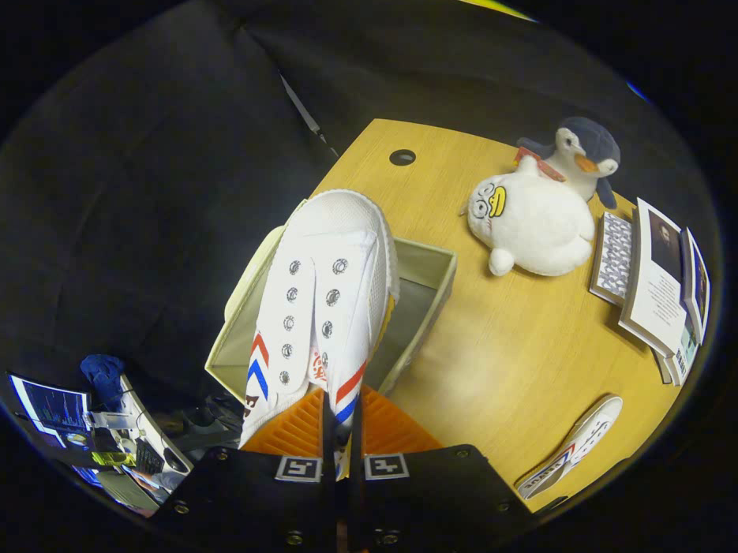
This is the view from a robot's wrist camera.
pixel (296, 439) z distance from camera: 79 millimetres
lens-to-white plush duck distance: 285 millimetres
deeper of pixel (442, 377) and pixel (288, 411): Pixel (442, 377)
